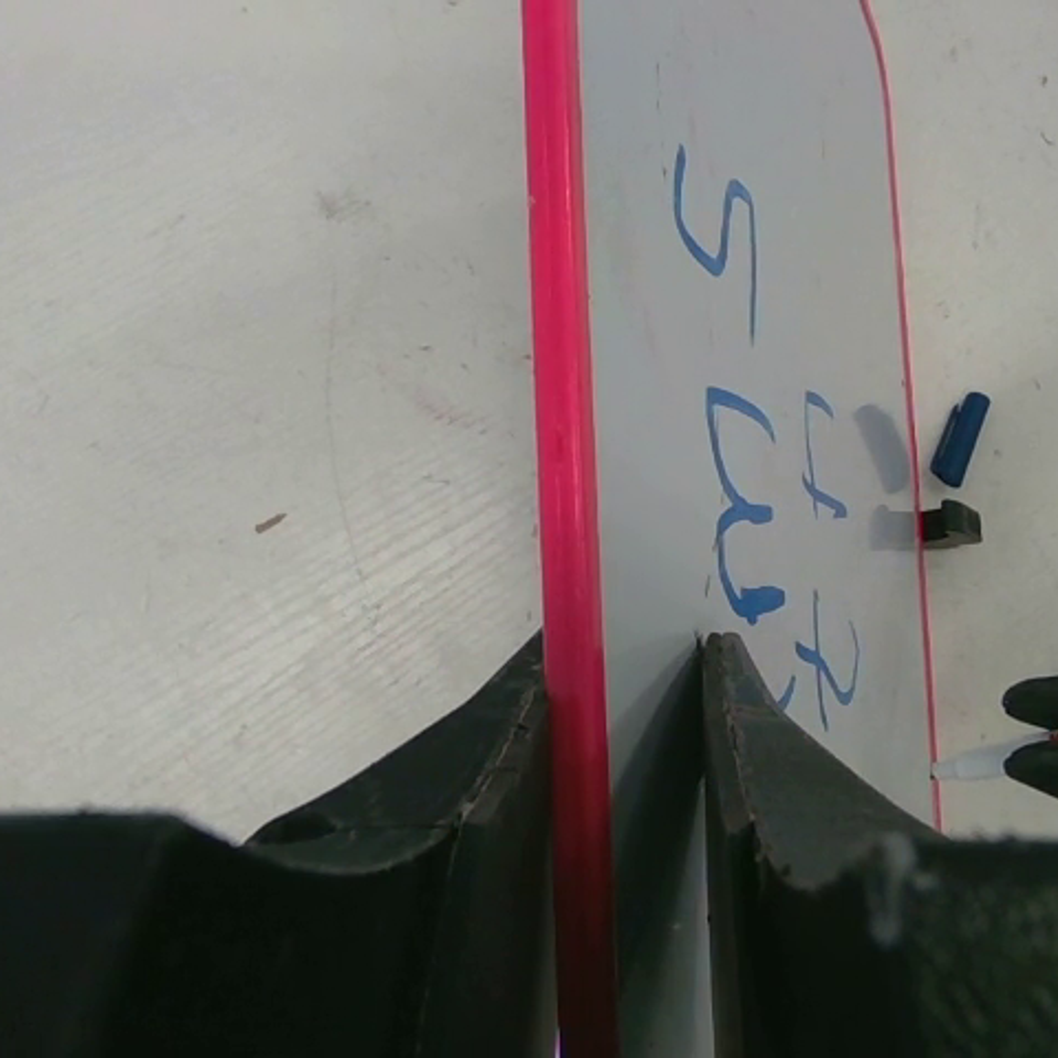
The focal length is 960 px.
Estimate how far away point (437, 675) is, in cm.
36.6
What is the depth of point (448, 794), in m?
0.08
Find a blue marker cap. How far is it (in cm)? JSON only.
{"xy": [970, 413], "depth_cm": 41.2}
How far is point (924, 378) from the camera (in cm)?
42.0
